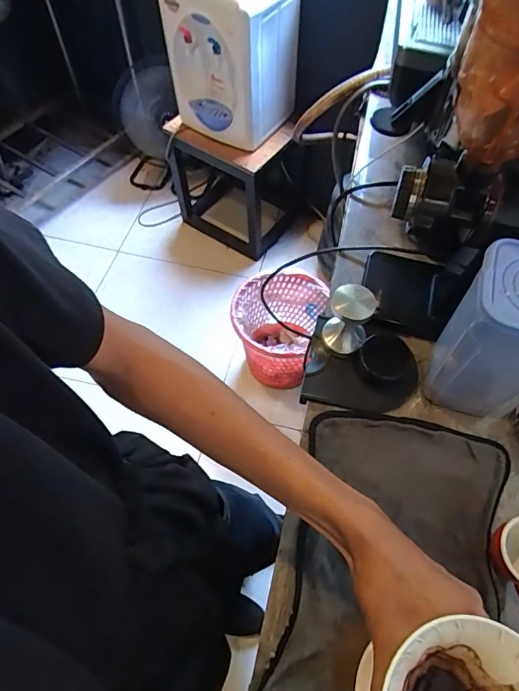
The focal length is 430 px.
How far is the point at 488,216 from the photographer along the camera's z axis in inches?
16.83

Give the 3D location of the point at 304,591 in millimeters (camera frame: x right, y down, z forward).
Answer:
(46, 244, 411)

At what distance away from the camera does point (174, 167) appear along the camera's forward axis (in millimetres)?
1729

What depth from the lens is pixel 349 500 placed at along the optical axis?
0.314 meters

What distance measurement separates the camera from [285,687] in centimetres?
36.9

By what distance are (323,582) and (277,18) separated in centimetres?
146.2

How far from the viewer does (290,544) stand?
43.8 centimetres

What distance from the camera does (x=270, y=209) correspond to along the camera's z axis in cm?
200.8

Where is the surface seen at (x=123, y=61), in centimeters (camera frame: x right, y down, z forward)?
(-50.3, -107.0, 170.7)

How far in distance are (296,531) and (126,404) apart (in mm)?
222

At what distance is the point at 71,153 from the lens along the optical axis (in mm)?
1980

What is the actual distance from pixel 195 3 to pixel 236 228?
81.2cm

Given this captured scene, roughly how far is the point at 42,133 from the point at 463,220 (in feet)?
7.173

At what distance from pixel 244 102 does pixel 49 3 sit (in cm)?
97.1

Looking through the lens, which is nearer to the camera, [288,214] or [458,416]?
[458,416]

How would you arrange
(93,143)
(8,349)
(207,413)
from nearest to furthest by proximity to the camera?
(8,349) < (207,413) < (93,143)

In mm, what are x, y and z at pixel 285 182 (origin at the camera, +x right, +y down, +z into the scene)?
(123, -711, 1894)

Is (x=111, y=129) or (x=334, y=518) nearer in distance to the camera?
(x=334, y=518)

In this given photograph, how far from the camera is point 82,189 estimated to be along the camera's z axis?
2098 mm

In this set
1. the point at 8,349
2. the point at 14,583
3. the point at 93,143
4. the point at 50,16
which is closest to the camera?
the point at 14,583

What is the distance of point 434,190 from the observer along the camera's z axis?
0.428m

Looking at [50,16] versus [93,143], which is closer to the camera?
[50,16]

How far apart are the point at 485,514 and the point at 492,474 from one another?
0.156 feet
